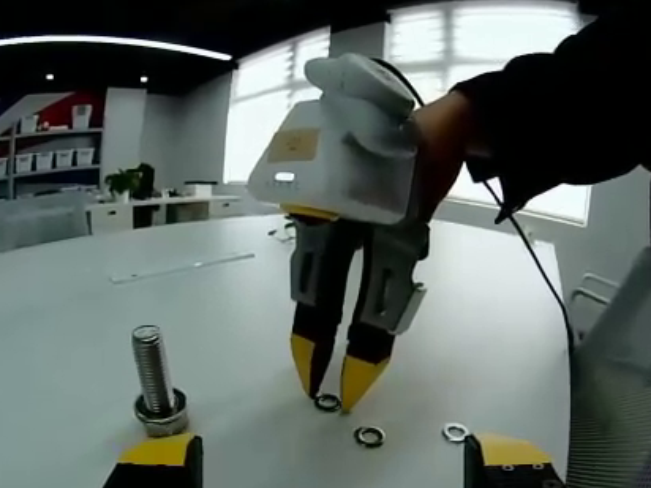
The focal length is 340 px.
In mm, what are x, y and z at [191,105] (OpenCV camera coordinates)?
(-2247, -2458, 5077)

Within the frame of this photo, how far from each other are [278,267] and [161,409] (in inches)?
16.83

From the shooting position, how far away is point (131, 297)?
39.2cm

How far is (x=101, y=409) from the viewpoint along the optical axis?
0.173 m

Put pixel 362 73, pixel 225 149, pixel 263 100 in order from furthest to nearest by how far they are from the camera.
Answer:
pixel 225 149 → pixel 263 100 → pixel 362 73

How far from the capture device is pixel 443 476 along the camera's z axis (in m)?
0.147

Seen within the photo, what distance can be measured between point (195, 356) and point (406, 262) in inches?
7.90

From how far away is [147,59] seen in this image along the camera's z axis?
421.5 centimetres

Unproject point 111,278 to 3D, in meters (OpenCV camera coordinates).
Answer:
(-0.350, 0.045, 0.464)

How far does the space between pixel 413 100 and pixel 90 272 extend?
0.593m

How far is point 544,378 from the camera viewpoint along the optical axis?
25.1 centimetres

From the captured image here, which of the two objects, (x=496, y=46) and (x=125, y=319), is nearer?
(x=125, y=319)

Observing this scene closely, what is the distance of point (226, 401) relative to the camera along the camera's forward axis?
0.207 metres

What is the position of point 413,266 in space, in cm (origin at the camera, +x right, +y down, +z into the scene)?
(4.8, 1.1, 18.0)

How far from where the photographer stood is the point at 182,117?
529.5 centimetres

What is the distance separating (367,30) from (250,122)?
1.961 metres

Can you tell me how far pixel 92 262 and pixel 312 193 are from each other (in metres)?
0.630

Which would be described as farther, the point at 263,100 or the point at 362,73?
the point at 263,100

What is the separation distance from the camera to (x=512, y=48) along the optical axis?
6.592ft

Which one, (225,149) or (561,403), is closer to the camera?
(561,403)

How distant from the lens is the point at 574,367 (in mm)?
271

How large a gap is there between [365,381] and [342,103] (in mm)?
155

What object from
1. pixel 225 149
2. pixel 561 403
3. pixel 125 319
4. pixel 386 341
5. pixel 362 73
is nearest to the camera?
pixel 362 73
